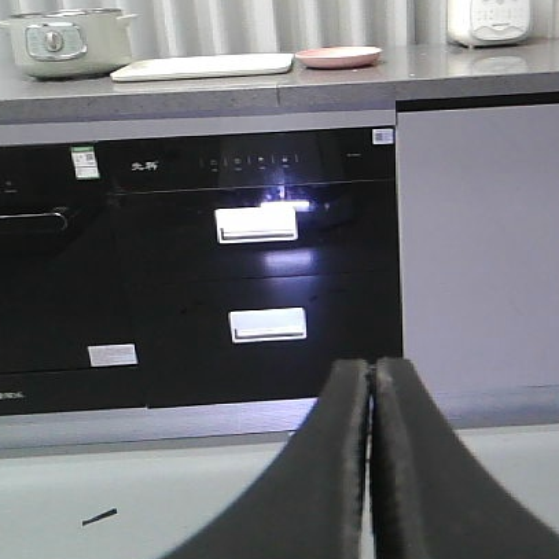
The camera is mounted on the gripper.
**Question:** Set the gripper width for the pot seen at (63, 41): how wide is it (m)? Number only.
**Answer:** 0.134

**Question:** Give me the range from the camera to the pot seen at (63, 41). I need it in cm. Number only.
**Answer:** 142.5

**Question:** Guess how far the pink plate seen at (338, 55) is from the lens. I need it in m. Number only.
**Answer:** 1.450

